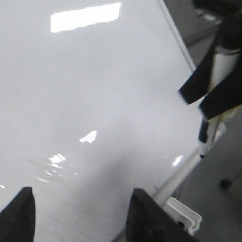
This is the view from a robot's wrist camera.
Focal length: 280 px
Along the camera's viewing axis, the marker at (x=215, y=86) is 9 inches out.
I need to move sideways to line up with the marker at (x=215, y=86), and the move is 4 inches to the right.
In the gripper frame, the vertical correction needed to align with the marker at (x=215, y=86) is 1 inch up.
